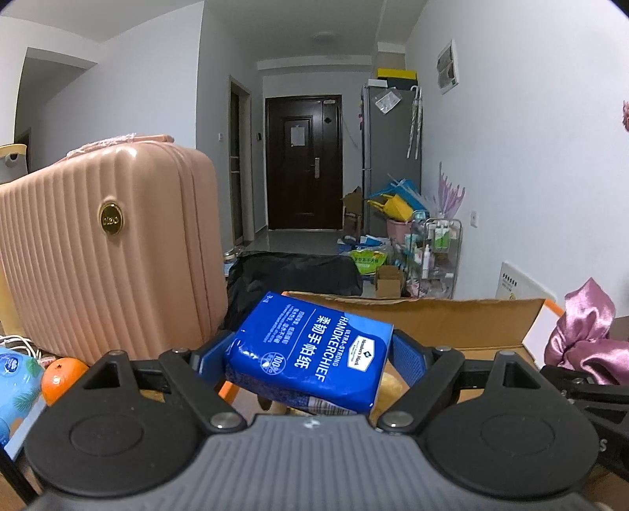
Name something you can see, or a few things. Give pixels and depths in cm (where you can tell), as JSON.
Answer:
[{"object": "light blue packet", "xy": [16, 385]}, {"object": "blue handkerchief tissue pack", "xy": [311, 350], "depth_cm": 12.6}, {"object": "open cardboard box", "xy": [452, 318], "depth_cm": 30.1}, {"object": "pink suitcase", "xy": [106, 251], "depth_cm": 19.9}]

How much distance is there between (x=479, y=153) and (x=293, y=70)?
3513mm

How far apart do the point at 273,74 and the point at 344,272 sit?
4123 millimetres

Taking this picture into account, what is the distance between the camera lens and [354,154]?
164.37 inches

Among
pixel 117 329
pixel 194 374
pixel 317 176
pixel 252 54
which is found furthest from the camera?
pixel 317 176

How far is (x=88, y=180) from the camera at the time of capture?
181 millimetres

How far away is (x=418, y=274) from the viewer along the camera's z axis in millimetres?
1818

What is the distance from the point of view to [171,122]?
2130 millimetres

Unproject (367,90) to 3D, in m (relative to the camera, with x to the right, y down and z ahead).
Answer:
(0.503, -1.591, 2.357)

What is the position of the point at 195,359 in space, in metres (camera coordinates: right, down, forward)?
(-0.046, 0.038, 0.104)

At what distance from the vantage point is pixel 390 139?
2483 millimetres

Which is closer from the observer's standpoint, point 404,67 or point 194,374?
point 194,374

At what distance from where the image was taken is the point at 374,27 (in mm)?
2503

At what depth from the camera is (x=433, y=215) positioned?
7.071ft

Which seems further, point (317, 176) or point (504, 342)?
point (317, 176)

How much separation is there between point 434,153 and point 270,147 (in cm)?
279.6

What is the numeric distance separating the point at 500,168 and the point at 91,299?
150.9 cm

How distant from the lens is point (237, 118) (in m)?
3.385
